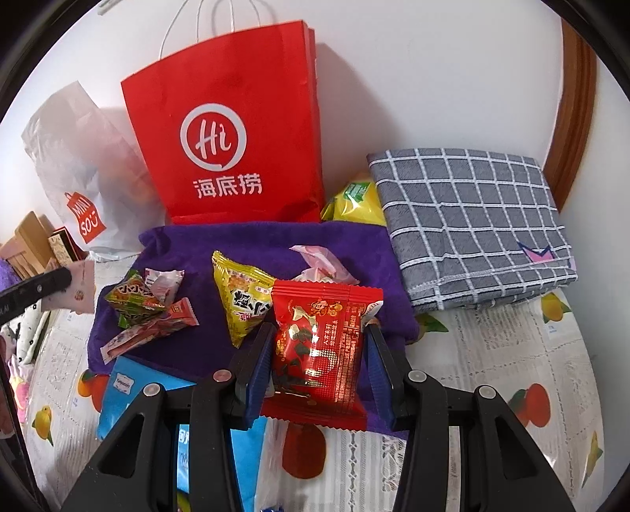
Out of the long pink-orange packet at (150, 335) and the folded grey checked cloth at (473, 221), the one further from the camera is the folded grey checked cloth.
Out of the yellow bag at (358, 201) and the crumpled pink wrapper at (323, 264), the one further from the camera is the yellow bag.
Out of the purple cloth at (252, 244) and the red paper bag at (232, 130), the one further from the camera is the purple cloth.
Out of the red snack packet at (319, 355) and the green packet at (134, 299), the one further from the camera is the green packet.
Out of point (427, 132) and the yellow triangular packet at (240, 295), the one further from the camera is point (427, 132).
